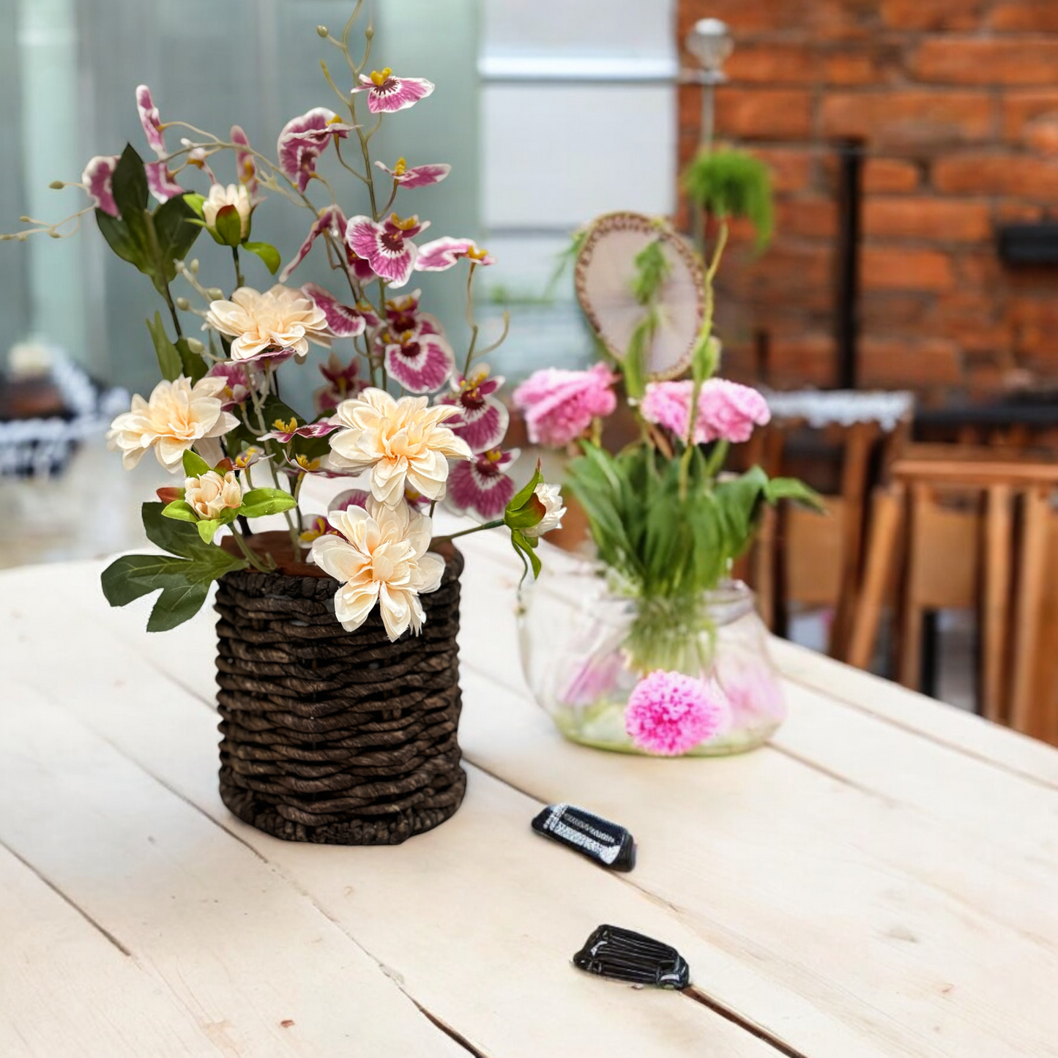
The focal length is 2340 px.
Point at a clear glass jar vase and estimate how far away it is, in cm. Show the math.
Position in the image: (635, 646)
Edges: (520, 632), (779, 684)
Apparent size = √((779 − 520)² + (684 − 632)²) = 264 px
Real size ≈ 14.9 cm
Distance = focal length × real size ÷ apparent size = 2340 × 14.9 ÷ 264 = 132.1 cm
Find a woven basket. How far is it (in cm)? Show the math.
Position in the image: (335, 712)
Edges: (247, 570), (414, 832)
Apparent size = √((414 − 247)² + (832 − 570)²) = 311 px
Real size ≈ 15.6 cm
Distance = focal length × real size ÷ apparent size = 2340 × 15.6 ÷ 311 = 117.4 cm
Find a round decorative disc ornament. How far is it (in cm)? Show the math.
Position in the image: (619, 289)
Edges: (604, 215), (682, 371)
Apparent size = √((682 − 604)² + (371 − 215)²) = 174 px
Real size ≈ 9.8 cm
Distance = focal length × real size ÷ apparent size = 2340 × 9.8 ÷ 174 = 131.8 cm
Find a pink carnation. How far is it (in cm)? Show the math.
Position in the image: (713, 409)
Edges: (641, 403), (770, 415)
Apparent size = √((770 − 641)² + (415 − 403)²) = 130 px
Real size ≈ 7.1 cm
Distance = focal length × real size ÷ apparent size = 2340 × 7.1 ÷ 130 = 127.8 cm
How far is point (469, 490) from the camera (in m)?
1.184
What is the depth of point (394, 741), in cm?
116.9
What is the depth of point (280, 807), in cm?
119.1
